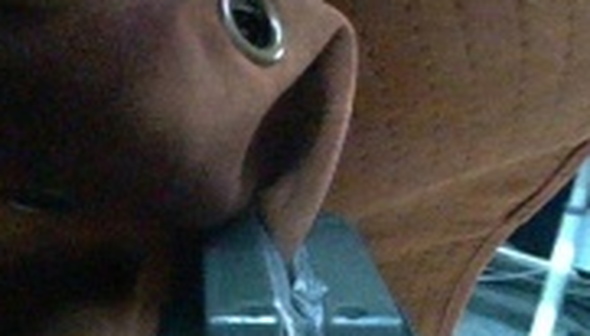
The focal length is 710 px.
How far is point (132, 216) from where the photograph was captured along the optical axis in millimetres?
94

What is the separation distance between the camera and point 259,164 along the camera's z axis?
0.116 meters

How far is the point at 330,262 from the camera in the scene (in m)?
0.102

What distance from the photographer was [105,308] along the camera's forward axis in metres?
0.100

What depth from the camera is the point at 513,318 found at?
1.964 meters

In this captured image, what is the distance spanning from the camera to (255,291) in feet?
0.282

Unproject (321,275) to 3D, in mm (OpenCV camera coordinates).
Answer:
(3, 15, 96)

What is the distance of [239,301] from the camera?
8.4 cm

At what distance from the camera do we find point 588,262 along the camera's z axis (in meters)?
1.702

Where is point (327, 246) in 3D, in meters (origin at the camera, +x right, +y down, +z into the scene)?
(0.005, 0.013, 0.114)

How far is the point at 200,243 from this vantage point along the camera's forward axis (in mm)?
102
